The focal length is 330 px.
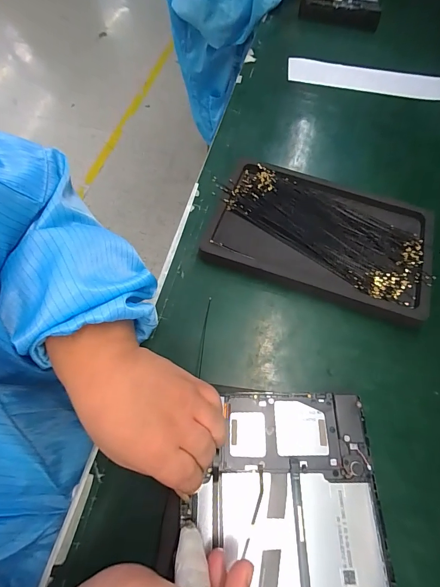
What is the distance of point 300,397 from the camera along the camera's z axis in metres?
0.291

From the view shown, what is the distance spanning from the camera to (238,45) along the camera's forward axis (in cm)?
72.5

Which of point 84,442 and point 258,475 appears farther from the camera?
point 84,442

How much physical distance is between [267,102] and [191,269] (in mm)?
333

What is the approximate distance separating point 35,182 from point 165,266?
0.167 m

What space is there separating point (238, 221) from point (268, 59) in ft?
1.341

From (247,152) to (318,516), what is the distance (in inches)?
16.69

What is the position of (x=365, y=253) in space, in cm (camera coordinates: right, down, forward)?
(16.7, -4.6, 37.5)

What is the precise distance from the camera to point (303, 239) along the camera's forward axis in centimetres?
38.2

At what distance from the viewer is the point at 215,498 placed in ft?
0.845

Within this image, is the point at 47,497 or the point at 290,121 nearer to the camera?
the point at 47,497

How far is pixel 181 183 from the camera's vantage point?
5.087 feet

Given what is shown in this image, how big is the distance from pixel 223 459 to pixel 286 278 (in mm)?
183

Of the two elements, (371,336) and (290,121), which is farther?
(290,121)

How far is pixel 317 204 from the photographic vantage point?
409 mm

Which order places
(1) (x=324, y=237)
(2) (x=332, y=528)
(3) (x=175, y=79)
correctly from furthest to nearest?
1. (3) (x=175, y=79)
2. (1) (x=324, y=237)
3. (2) (x=332, y=528)

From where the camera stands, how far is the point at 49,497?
0.912ft

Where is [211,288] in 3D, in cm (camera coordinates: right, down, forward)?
(-0.9, -0.6, 36.4)

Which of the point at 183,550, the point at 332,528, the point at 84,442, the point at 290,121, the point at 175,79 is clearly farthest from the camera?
the point at 175,79

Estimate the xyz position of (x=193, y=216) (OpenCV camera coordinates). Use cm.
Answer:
(-3.4, -9.8, 41.8)

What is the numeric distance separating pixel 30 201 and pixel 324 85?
52.3 centimetres

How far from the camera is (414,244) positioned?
0.375 m

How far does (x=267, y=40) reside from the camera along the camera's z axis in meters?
0.650
